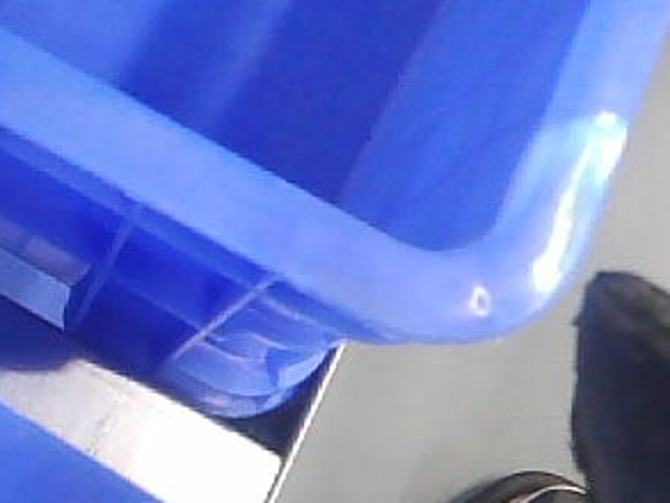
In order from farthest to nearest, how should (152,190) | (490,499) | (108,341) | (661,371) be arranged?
(490,499) > (108,341) > (152,190) > (661,371)

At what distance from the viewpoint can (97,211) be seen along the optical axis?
23.1 cm

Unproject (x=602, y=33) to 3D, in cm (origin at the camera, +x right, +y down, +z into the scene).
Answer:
(5.0, -4.1, 21.5)

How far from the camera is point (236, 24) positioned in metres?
0.384

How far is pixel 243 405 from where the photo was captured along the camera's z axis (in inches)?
13.02

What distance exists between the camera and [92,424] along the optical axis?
32.6 cm

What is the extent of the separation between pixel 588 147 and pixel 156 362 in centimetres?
16.0

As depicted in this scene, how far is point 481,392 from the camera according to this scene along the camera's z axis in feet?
3.801

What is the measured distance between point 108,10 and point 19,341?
0.388 ft

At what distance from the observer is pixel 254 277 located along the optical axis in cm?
21.0

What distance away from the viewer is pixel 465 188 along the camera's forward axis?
0.764 ft

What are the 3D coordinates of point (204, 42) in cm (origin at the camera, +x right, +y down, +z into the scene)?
(-4.4, -7.1, 37.8)

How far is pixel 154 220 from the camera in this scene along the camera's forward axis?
204 millimetres

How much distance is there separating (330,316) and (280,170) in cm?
17.2

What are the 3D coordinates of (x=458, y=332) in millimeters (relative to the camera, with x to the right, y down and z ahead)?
(20, 13, 194)

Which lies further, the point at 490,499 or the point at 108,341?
the point at 490,499

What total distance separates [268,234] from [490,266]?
1.48 inches

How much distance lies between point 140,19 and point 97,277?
0.438 feet

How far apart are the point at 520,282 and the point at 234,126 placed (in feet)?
0.635

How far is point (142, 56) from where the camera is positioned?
37.1 cm

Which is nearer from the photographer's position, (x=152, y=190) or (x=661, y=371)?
(x=661, y=371)

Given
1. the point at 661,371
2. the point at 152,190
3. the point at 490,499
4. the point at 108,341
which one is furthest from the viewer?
the point at 490,499

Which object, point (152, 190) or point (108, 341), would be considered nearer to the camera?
point (152, 190)
